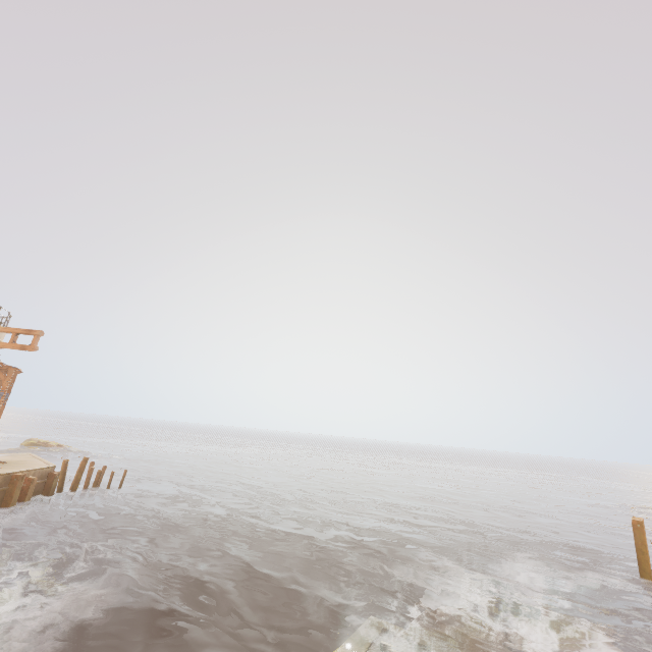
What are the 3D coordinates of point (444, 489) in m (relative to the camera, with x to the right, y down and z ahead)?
(15.37, 21.18, 42.22)

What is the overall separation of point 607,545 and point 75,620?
97.7 feet

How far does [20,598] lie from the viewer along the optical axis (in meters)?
8.91

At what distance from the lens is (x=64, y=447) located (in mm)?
41281

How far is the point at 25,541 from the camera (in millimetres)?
14039

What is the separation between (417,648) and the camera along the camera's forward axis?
796 centimetres

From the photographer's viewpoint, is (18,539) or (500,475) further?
(500,475)

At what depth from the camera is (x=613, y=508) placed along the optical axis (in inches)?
1524

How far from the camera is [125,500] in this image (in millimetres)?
22250

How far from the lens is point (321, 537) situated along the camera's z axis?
18.2 m

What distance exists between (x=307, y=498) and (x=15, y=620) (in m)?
22.5

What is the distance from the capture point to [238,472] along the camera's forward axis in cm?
4088

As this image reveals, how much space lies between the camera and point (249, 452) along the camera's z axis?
72.7m

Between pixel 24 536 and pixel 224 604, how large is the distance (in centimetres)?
1103

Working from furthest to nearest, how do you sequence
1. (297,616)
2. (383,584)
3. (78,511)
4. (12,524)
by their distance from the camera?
(78,511) > (12,524) > (383,584) > (297,616)

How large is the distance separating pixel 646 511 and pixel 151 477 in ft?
170

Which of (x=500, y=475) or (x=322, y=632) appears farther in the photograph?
(x=500, y=475)

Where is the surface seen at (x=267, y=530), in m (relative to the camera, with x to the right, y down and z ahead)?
(-3.35, 11.67, 18.62)

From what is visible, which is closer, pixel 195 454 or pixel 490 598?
pixel 490 598

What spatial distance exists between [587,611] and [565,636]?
4.32 metres

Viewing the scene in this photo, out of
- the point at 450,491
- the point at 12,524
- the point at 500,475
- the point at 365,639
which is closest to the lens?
the point at 365,639

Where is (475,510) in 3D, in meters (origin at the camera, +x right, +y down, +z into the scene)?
(13.67, 16.94, 29.86)

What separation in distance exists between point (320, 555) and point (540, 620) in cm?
887
